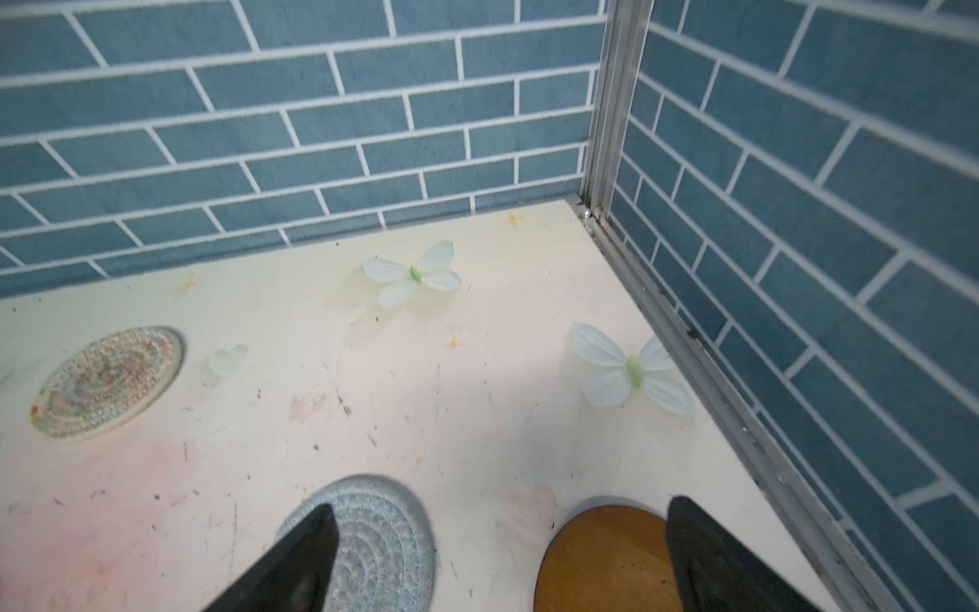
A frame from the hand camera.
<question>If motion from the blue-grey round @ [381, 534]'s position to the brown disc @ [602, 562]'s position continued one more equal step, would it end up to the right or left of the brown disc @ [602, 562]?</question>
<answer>right</answer>
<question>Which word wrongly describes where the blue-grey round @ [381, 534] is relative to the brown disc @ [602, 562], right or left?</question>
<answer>right</answer>
